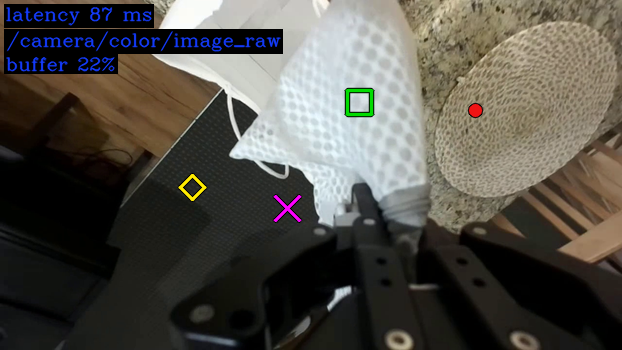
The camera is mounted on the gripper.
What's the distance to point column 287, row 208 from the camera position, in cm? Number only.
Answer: 192.5
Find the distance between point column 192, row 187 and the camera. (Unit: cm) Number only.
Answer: 175.3
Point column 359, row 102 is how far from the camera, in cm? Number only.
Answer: 14.1
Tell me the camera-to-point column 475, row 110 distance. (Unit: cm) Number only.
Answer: 67.1
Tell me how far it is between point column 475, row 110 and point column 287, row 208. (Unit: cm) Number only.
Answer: 136.4
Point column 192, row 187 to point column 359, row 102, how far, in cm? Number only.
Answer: 172.7
